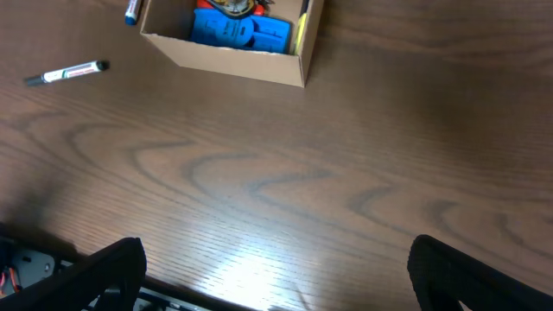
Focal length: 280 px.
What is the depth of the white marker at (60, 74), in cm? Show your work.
Actual size ≈ 13.7 cm
Endpoints: (26, 82), (108, 63)
Size in pixels = sqrt((108 - 26)^2 + (82 - 63)^2) = 84 px
Distance = focal length * actual size / size in pixels = 280 * 13.7 / 84 = 45.7 cm
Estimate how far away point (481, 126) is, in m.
0.35
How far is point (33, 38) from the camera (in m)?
0.46
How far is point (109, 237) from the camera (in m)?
0.41
